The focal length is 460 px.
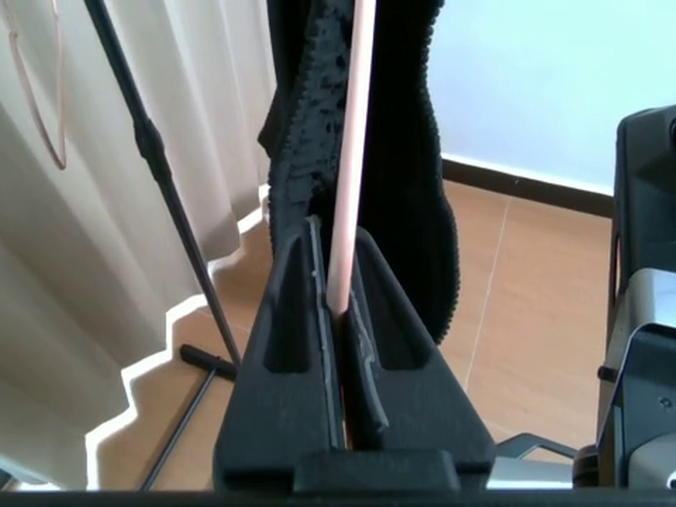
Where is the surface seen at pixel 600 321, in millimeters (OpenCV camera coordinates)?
(714, 187, 1319)

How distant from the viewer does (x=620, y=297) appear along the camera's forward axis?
381mm

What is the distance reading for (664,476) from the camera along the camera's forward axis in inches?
11.85

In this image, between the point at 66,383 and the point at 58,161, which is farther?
the point at 66,383

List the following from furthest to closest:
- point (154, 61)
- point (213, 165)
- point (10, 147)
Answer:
point (213, 165)
point (154, 61)
point (10, 147)

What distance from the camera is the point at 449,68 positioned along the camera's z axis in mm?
1360

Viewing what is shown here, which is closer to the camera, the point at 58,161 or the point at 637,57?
the point at 58,161

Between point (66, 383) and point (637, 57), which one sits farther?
point (637, 57)

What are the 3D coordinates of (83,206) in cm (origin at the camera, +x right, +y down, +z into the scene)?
(-46.1, -8.6, 78.3)

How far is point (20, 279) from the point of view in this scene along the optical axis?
71.9 cm

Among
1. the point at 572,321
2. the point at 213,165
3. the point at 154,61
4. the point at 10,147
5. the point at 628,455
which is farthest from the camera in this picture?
the point at 572,321

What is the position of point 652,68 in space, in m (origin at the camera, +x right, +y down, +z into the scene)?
(0.761, -0.451, 1.184)

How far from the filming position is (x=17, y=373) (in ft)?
2.625

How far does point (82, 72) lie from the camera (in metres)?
0.687

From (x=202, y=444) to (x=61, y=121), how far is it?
81.6 cm

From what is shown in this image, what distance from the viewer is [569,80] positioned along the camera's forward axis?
1270 mm

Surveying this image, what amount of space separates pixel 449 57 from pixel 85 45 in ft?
3.279

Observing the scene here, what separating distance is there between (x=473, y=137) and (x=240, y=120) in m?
0.796

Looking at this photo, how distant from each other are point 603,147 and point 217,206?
1.100 m

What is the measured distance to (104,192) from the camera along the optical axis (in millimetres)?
819

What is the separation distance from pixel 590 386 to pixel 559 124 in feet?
2.372

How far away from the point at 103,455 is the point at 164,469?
0.167 meters

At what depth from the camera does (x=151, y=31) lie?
76.3 centimetres
